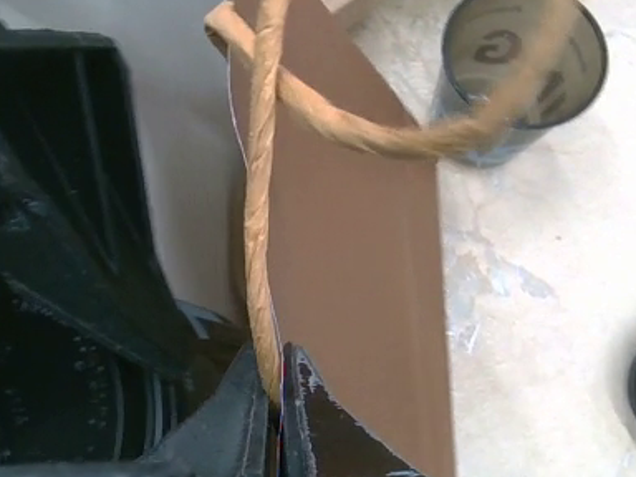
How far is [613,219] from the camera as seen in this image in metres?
0.43

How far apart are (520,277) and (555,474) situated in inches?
4.78

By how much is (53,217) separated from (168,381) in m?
0.07

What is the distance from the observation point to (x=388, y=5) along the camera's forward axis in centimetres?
47.1

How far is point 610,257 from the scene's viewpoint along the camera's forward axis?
42.7 centimetres

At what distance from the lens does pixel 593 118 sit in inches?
17.88

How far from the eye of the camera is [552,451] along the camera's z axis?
1.282 feet

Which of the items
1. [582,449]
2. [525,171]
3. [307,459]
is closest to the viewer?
[307,459]

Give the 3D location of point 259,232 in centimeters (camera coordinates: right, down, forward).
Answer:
(-1.1, -0.1, 11.6)

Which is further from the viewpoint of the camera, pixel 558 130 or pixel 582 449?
pixel 558 130

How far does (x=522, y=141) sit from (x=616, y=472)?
205 millimetres

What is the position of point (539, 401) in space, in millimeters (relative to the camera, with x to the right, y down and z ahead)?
(135, 100, 399)

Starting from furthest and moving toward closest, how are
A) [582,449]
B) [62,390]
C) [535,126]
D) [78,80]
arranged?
[582,449]
[535,126]
[62,390]
[78,80]

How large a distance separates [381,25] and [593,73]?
6.15 inches

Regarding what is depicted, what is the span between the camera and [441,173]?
0.44 metres

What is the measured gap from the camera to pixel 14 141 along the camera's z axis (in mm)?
121

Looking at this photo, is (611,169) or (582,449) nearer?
(582,449)

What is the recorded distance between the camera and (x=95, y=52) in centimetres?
13.9

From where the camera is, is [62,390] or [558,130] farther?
[558,130]

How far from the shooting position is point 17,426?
0.16 meters

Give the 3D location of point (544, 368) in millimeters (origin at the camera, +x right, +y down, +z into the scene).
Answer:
(139, 81, 405)

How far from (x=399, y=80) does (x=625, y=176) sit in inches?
6.40

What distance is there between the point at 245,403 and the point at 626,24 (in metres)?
0.47
